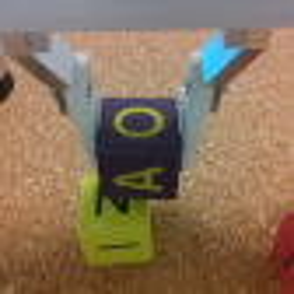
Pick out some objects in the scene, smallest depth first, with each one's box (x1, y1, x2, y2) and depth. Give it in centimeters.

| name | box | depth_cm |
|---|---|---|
| red letter block | [94, 98, 182, 200] | 16.6 |
| yellow letter block | [77, 175, 154, 266] | 17.3 |

